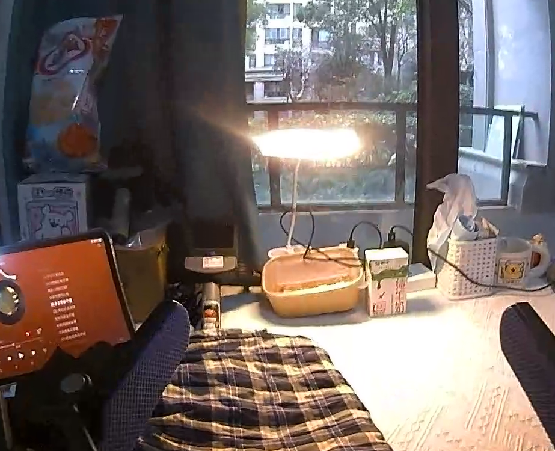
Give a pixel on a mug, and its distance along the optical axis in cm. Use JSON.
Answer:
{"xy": [513, 263], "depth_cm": 58.3}

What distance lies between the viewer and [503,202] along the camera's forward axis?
2129 millimetres

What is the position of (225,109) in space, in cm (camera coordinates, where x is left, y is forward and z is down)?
(8.6, 55.7, -17.8)

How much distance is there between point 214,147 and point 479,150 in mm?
2291

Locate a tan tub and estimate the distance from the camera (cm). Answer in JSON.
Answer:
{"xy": [312, 287], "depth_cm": 58.4}

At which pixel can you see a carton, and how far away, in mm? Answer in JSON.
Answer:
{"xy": [383, 288], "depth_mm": 566}

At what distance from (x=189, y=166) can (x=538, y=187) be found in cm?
225.9

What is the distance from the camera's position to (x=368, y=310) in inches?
23.05

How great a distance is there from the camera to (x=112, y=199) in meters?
0.56

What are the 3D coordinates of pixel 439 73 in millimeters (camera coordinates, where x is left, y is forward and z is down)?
(-307, 625, -296)

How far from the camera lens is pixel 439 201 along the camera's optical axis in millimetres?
695

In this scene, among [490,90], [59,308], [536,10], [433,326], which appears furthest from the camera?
[490,90]

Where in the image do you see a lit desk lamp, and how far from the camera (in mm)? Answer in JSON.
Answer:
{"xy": [306, 144], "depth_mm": 521}

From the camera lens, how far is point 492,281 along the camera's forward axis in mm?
588

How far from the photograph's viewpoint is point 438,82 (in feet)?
2.07

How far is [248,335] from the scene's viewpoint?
0.43 metres

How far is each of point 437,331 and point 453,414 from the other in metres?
0.18

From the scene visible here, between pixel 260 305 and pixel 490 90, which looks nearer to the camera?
pixel 260 305

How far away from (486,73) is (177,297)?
2.86 meters

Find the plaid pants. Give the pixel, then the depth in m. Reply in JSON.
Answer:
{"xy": [257, 422], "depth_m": 0.325}

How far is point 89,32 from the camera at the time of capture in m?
0.56

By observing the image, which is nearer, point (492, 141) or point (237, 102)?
point (237, 102)

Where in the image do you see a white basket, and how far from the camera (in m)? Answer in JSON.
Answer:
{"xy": [469, 264], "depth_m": 0.579}
